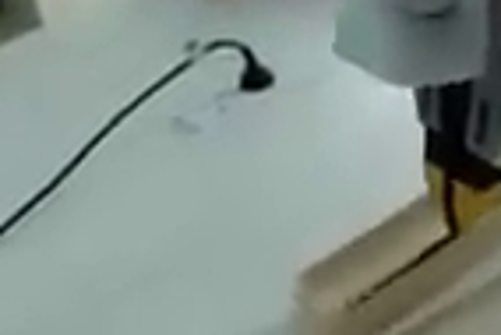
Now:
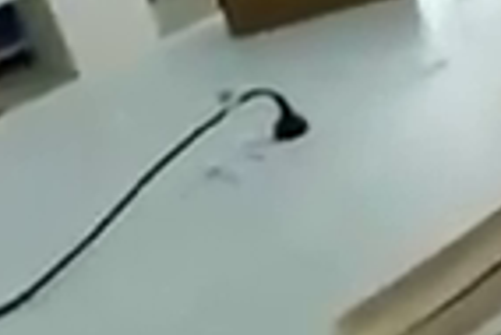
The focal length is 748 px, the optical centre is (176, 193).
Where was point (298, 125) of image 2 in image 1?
[263, 77]
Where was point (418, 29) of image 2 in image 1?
out of view
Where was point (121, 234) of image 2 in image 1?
[82, 183]
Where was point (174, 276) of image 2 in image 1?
[135, 227]
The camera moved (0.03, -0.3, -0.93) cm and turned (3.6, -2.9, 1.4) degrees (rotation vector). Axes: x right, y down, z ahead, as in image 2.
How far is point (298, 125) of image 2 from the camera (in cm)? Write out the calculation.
In image 1: (263, 77)
Lens distortion: small
Without the rotation = (263, 77) rotated by (-3.6, 2.9, -1.4) degrees = (299, 122)
Shift in y = 122 - 125 = -3 px, too small to triangulate
Depth by eye ≈ 75.8 cm
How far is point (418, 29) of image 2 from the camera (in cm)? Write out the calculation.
In image 1: out of view, so can't triangulate
Depth by eye ≈ 91.6 cm
